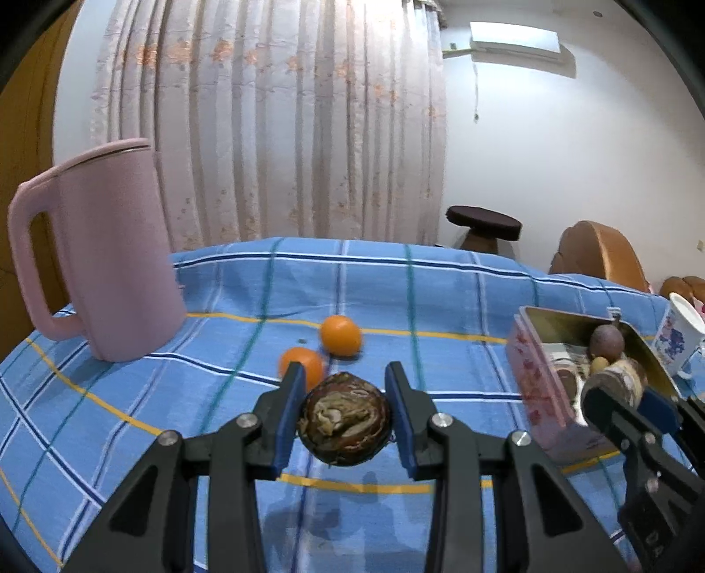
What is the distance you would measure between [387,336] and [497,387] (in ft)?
0.384

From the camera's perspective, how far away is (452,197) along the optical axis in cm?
224.4

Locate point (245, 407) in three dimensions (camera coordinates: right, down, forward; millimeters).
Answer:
(-75, 79, 182)

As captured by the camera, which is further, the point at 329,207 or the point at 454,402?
the point at 329,207

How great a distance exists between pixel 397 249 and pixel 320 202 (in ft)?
3.460

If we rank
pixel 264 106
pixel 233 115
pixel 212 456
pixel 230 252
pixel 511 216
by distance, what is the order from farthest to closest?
pixel 511 216, pixel 264 106, pixel 233 115, pixel 230 252, pixel 212 456

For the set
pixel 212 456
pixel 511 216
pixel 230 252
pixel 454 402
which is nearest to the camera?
pixel 212 456

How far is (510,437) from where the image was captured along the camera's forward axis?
64mm

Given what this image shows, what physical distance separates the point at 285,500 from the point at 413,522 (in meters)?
0.074

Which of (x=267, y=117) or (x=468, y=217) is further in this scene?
(x=468, y=217)

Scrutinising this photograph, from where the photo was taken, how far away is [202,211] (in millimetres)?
824

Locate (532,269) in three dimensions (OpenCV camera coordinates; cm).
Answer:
(24.3, -4.1, 28.5)

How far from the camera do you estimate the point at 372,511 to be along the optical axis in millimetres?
118

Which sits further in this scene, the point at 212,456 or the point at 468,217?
the point at 468,217

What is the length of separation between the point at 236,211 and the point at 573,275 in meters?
1.014

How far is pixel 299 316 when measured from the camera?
27.8 cm

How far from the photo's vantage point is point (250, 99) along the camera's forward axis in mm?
759

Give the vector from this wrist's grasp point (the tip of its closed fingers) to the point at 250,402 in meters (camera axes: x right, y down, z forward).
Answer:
(-0.072, 0.042, 0.056)

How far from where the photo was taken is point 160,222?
9.02 inches

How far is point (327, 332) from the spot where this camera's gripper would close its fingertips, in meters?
0.103

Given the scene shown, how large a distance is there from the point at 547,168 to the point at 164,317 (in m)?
2.604

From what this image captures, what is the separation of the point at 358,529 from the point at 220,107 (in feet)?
3.442

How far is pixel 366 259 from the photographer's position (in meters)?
0.295

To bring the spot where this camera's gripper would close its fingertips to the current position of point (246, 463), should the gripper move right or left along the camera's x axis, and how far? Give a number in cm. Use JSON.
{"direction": "left", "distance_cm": 2.6}

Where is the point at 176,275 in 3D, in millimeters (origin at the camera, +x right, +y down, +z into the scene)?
(-240, -37, 331)

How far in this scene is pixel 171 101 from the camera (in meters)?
0.535

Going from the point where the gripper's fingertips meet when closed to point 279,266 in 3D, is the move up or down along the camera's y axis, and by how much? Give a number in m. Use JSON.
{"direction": "up", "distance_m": 0.074}
